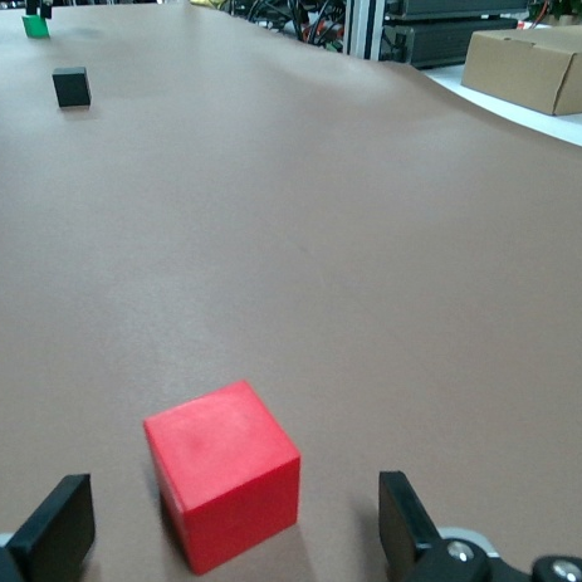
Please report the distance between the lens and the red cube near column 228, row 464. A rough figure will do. approximately 14 cm
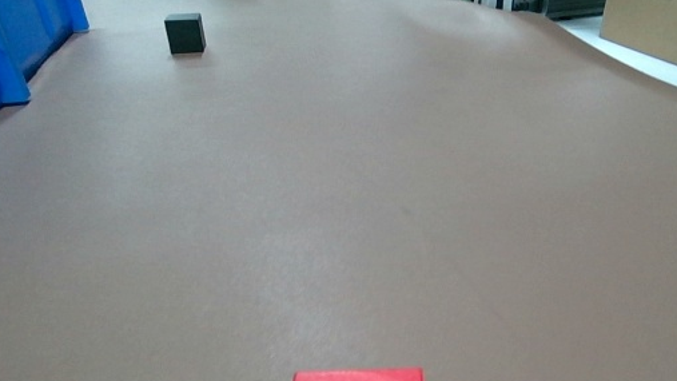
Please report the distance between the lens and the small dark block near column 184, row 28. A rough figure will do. approximately 55 cm
